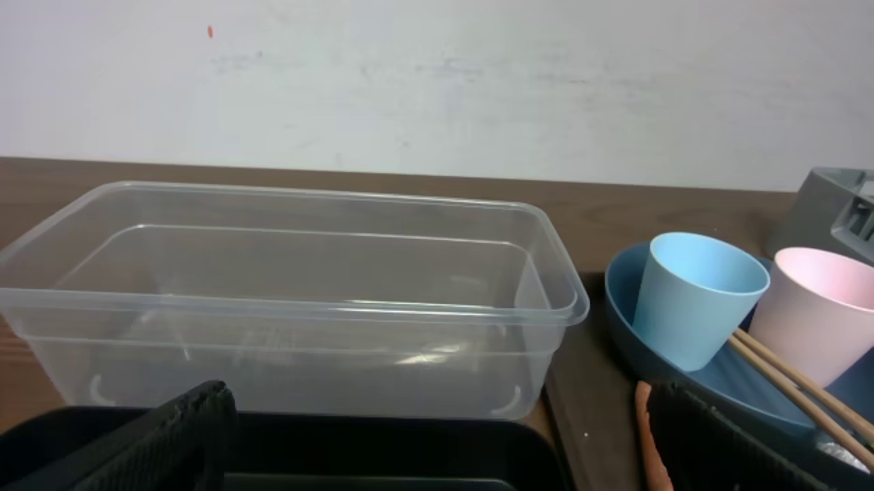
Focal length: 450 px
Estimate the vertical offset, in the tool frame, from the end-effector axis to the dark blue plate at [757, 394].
It's 16.1 cm down in the gripper's frame.
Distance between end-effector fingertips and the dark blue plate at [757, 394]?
I'd put it at 32.3 cm.
